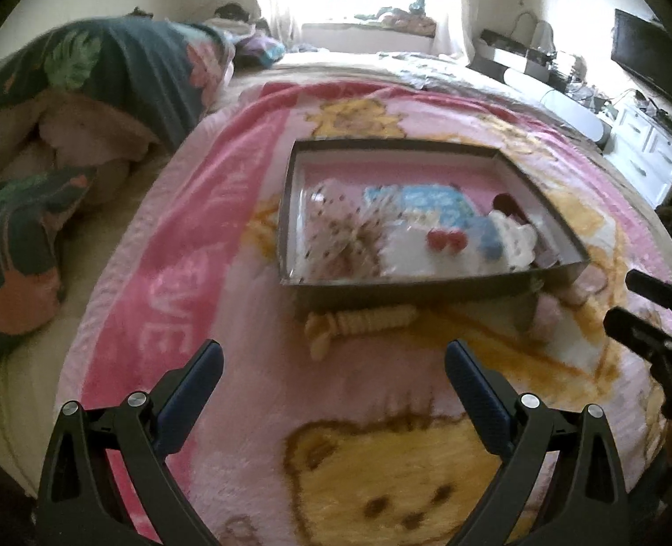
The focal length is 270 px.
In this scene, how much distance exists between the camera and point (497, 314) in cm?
19.8

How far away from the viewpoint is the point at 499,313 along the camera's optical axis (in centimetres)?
19.8

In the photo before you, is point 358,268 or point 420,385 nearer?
point 420,385

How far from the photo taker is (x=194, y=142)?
34.6cm

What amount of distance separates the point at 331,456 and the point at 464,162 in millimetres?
388

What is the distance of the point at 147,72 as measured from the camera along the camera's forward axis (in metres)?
0.227

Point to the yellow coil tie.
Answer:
[359, 323]

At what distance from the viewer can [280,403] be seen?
0.156 metres

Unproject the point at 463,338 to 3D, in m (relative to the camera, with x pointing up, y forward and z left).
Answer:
(-0.049, 0.185, -0.096)

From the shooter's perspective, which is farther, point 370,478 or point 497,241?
point 497,241

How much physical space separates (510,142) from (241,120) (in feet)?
1.794

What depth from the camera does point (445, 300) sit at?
0.197 m

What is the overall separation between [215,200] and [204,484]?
0.287 meters

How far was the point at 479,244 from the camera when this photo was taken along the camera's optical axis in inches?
8.44

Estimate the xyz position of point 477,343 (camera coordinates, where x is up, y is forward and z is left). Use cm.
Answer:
(-5.4, 18.1, -10.7)

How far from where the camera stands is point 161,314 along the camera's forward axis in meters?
0.196

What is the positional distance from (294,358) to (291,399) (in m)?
0.029

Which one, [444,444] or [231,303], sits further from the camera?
[231,303]
